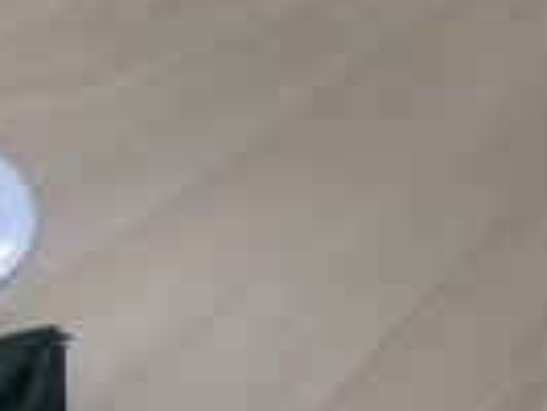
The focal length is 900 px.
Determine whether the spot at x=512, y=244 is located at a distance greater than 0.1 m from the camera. Yes
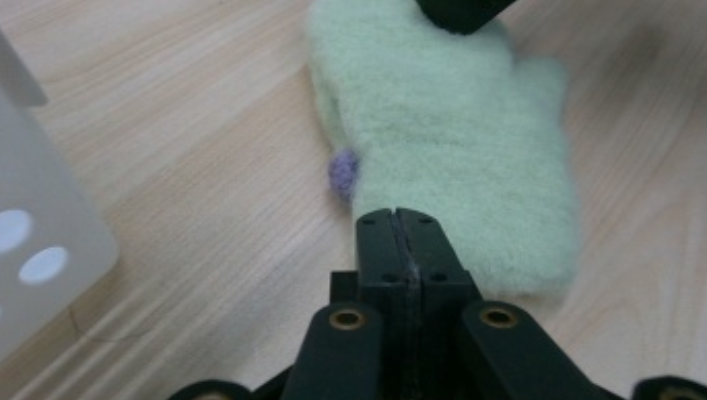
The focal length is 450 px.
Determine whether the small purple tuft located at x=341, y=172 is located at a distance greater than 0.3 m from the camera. No
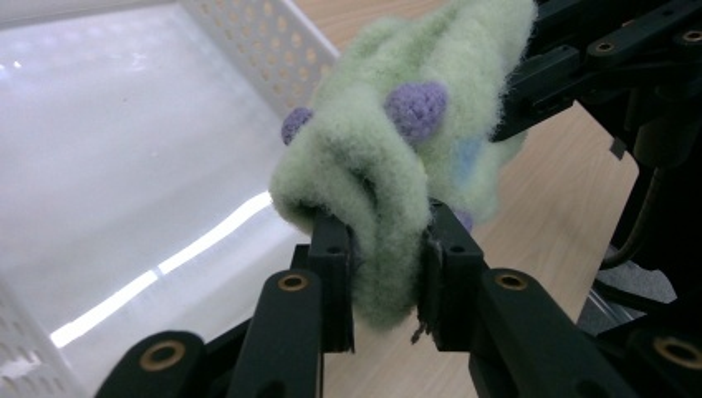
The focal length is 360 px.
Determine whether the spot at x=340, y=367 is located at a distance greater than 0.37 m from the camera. No
